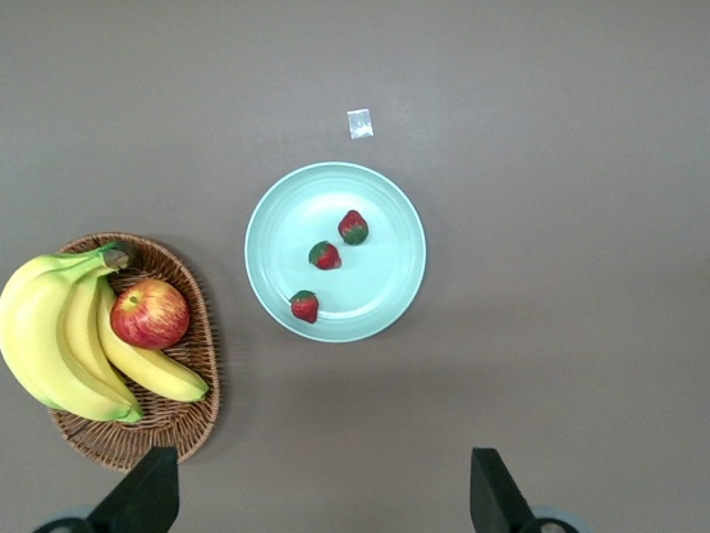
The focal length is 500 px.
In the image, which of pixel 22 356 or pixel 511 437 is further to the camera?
pixel 511 437

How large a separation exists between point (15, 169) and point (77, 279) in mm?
188

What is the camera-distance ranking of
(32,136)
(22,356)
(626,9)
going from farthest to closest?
(32,136) → (626,9) → (22,356)

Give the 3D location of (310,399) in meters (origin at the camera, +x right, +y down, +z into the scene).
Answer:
(-0.053, 0.157, 0.586)

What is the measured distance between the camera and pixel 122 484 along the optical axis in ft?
0.407

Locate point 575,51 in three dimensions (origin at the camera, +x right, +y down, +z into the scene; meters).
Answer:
(0.237, -0.231, 0.531)

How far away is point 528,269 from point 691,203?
192 millimetres

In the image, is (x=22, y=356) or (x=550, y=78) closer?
(x=22, y=356)

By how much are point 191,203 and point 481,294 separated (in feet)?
1.138

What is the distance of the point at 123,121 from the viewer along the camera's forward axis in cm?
55.8

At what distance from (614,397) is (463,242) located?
0.255 m

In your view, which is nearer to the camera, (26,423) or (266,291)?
(266,291)

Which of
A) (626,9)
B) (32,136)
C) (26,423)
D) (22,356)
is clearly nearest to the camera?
(22,356)

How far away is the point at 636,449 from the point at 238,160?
1.875ft

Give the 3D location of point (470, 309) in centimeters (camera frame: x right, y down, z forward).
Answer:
(13.2, 4.9, 56.7)

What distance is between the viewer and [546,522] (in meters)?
0.107

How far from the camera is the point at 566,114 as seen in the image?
1.769ft

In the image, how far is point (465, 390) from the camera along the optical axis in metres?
0.578

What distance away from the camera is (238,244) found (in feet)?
1.867

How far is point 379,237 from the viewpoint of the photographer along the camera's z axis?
55.6 centimetres

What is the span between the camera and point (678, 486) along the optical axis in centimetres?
58.1

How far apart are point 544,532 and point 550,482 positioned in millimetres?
559

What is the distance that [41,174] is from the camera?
56.9 centimetres
